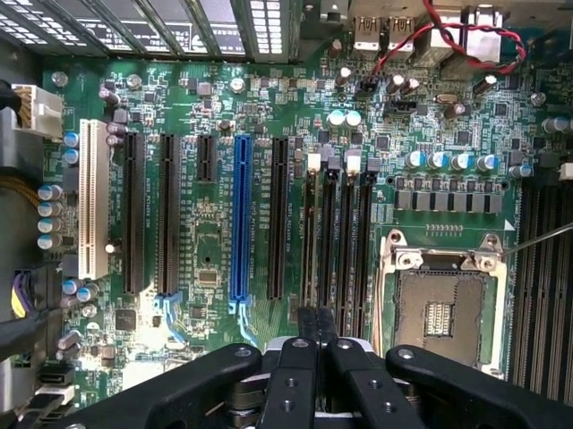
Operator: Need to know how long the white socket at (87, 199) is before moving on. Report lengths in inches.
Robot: ~3.3 in
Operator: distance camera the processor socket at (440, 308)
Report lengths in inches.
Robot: ~7.9 in
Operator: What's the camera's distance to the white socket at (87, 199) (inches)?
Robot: ~7.3 in
